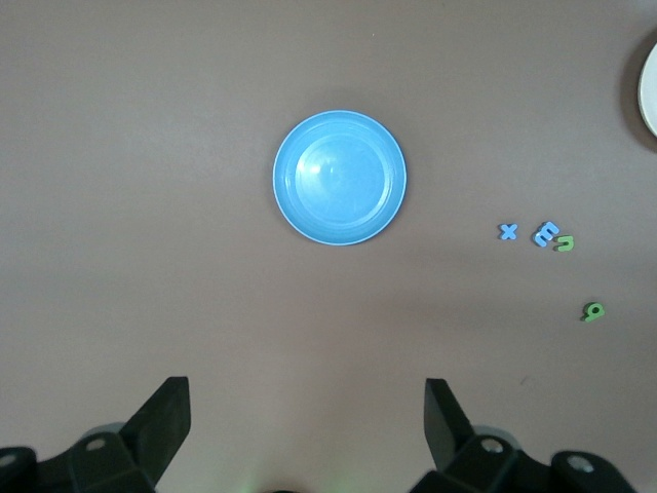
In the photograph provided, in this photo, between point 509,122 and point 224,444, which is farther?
point 224,444

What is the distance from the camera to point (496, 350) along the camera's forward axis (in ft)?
2.15

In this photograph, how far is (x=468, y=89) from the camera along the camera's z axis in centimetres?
59.6

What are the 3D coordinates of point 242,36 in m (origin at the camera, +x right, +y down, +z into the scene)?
(-0.133, -0.321, 0.592)

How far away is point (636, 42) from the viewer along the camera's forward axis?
58.2 cm

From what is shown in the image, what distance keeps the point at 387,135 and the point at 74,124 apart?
0.48 meters

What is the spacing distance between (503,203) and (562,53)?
0.23 metres

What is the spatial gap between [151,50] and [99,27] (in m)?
0.08

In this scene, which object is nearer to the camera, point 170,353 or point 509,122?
point 509,122

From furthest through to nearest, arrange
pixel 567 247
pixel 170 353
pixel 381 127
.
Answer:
pixel 170 353 > pixel 567 247 > pixel 381 127

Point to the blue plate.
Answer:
(340, 178)

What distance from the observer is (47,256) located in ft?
2.12

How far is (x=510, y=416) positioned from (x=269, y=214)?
0.53 meters

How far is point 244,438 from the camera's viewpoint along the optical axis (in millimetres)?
687

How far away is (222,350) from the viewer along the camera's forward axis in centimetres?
66.5

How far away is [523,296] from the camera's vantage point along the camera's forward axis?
0.64 m

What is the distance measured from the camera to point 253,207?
0.63m

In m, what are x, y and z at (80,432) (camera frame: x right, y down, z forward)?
(-0.441, 0.319, 0.692)
